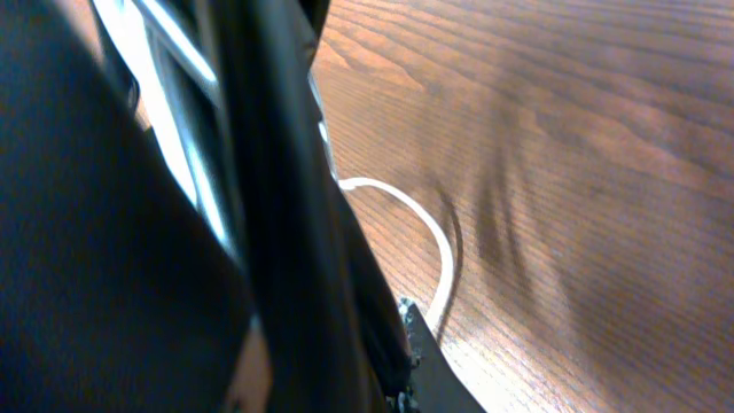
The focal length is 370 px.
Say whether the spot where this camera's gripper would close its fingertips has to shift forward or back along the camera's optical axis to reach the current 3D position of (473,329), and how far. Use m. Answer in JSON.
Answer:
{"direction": "forward", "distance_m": 0.084}

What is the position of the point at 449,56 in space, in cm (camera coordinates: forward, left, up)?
(26.0, -6.0, 10.4)

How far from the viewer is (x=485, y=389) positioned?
165mm

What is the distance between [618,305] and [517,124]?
0.107 metres

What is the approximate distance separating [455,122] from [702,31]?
0.124 meters

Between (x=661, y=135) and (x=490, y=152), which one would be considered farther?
(x=490, y=152)

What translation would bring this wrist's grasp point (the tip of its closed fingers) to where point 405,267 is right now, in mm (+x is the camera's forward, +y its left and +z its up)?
(116, -24, -1)

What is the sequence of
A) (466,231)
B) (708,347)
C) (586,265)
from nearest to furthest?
(708,347) → (586,265) → (466,231)

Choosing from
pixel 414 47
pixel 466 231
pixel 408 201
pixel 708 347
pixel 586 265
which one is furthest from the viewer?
pixel 414 47

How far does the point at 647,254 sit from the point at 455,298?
0.084m

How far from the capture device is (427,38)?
27.9 centimetres

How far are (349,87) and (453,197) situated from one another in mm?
143

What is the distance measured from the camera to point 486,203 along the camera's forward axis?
0.660 feet

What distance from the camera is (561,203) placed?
0.594ft

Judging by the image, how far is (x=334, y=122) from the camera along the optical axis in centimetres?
29.5

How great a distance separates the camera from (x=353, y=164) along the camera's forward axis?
26.5 centimetres

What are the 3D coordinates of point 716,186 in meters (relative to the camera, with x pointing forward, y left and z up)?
(0.152, -0.146, 0.008)

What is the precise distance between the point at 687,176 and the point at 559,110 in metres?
0.067

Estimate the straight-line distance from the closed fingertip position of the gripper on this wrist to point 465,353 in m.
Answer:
0.101

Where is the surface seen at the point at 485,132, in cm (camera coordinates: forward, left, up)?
(22.0, -7.2, 4.3)

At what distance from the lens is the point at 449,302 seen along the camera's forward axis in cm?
19.0

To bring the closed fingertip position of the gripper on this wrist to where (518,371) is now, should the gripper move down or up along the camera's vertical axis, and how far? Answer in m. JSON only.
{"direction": "down", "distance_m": 0.038}

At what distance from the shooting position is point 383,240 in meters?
0.225

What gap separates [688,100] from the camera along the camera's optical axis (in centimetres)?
17.1

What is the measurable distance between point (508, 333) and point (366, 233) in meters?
0.100

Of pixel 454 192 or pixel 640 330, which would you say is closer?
pixel 640 330

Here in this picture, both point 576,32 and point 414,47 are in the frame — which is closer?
point 576,32
